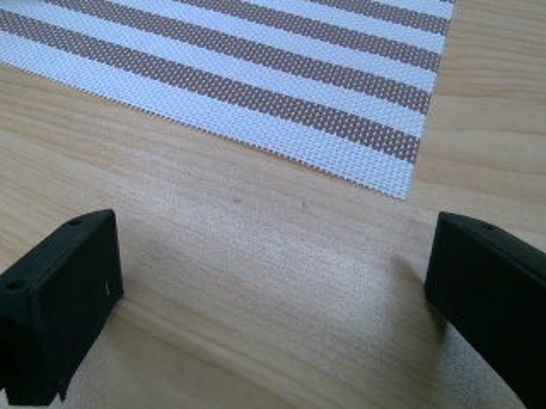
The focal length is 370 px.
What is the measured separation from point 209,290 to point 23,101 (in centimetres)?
9.9

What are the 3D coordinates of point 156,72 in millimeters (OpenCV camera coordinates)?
(-44, -50, 137)

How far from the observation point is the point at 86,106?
12.7 cm

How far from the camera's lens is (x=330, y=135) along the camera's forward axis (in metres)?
0.13

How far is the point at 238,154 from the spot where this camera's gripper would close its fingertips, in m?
0.03

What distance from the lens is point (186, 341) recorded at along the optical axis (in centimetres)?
9.4

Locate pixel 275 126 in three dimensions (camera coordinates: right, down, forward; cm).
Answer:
(0.1, -2.7, 12.8)

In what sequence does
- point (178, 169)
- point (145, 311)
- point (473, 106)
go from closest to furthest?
point (145, 311)
point (178, 169)
point (473, 106)

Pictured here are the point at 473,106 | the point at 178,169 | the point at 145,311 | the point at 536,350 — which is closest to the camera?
the point at 536,350

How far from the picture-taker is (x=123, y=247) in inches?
4.11

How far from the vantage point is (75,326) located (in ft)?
0.21

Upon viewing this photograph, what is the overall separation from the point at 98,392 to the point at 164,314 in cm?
2.4

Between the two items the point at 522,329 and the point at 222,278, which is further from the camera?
the point at 222,278

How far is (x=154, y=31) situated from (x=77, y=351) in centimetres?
12.8

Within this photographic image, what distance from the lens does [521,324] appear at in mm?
68

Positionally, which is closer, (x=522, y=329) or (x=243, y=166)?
(x=522, y=329)

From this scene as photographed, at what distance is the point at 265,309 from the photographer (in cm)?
9.9

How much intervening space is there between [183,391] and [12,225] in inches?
2.78

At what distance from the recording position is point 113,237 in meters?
0.08

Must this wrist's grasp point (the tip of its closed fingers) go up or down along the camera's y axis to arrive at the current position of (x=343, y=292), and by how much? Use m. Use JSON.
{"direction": "down", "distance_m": 0.018}

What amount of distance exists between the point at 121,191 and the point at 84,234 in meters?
0.05

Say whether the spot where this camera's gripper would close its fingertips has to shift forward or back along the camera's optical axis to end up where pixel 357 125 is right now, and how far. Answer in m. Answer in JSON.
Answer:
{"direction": "forward", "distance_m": 0.018}

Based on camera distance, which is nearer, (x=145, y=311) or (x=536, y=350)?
(x=536, y=350)

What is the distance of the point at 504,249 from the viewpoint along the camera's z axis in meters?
0.07

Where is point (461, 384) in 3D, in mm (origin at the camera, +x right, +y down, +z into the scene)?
(46, 44, 95)

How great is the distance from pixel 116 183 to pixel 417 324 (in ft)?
0.32

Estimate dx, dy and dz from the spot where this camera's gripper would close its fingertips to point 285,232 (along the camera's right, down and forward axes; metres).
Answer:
(0.005, 0.002, -0.002)
